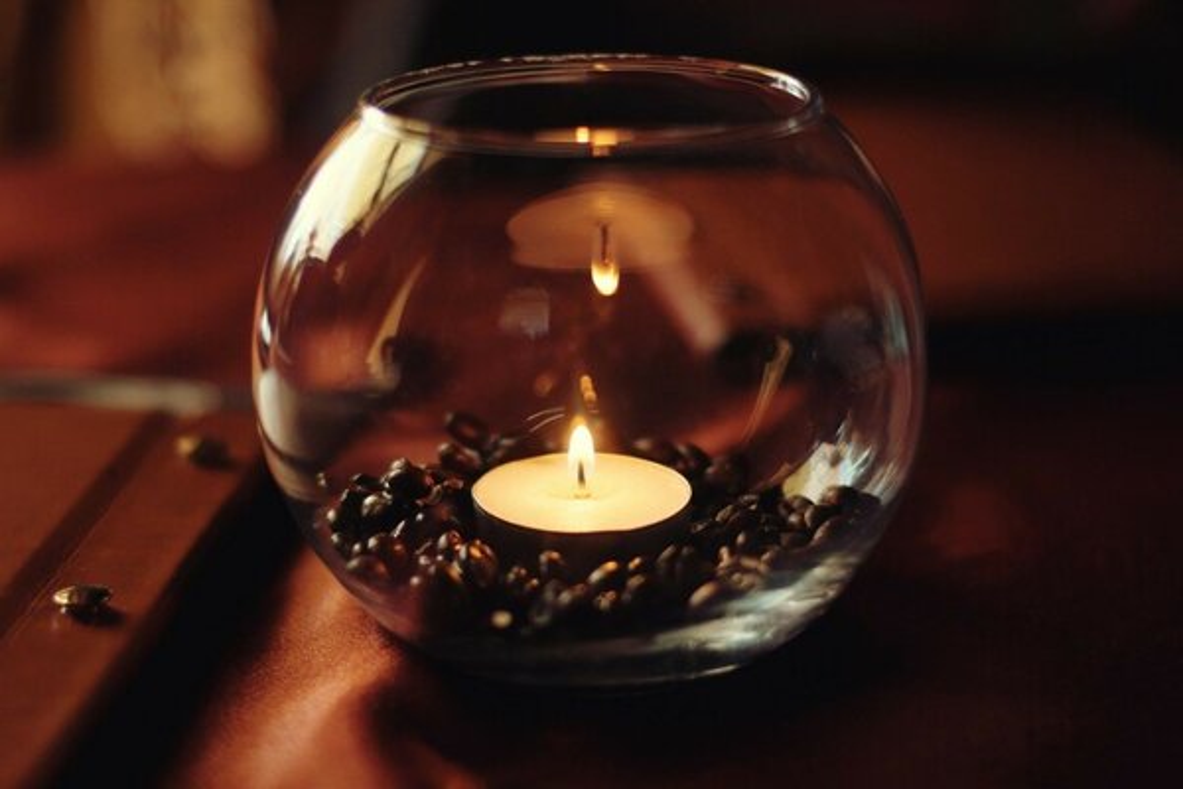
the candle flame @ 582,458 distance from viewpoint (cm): 41.8
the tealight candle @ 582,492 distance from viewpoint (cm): 41.5
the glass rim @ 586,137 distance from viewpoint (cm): 39.5
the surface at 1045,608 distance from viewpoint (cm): 41.4
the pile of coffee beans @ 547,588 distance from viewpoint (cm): 37.6
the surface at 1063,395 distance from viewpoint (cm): 51.8
